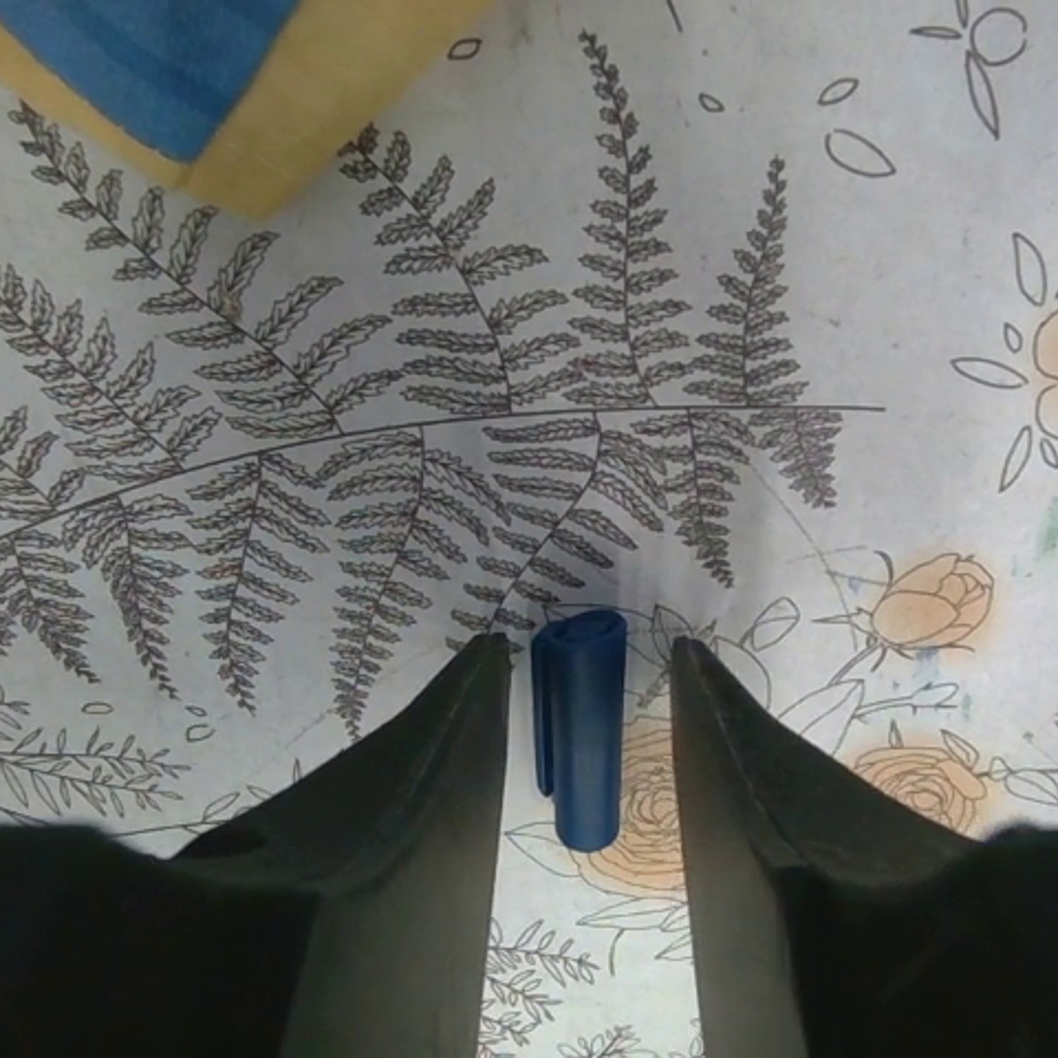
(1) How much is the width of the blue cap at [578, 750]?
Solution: roughly 0.6 in
